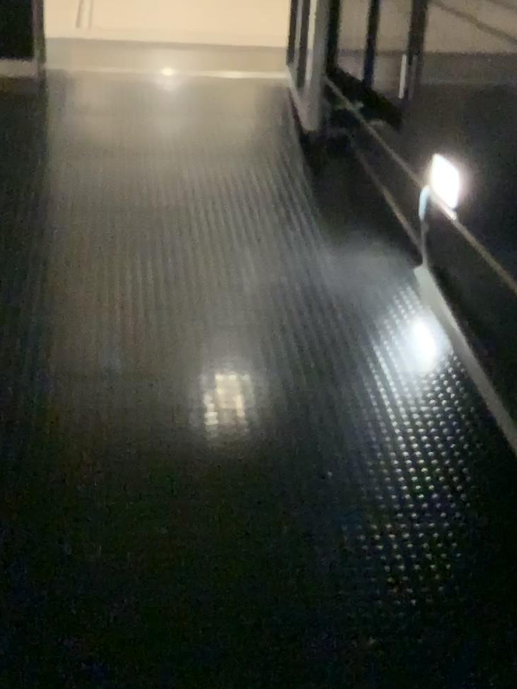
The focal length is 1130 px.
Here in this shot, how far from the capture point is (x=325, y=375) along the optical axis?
3121 mm

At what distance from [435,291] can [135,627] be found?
1794 mm

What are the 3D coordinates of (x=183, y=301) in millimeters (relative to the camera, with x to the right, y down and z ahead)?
(-231, -132, 3476)

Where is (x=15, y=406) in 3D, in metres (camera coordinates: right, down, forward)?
(-0.61, 0.16, 2.88)

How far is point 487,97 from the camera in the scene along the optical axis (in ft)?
11.4

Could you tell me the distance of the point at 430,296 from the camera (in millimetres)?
3603

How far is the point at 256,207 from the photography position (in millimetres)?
4284

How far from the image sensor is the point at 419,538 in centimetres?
250

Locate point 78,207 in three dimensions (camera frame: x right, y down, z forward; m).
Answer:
(-0.66, -0.50, 4.11)

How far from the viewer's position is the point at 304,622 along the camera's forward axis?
7.36 feet

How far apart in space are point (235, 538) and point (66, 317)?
1.11m

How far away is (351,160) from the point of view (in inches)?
190

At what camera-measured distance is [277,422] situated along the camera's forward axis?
114 inches

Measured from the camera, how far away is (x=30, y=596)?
2268 millimetres
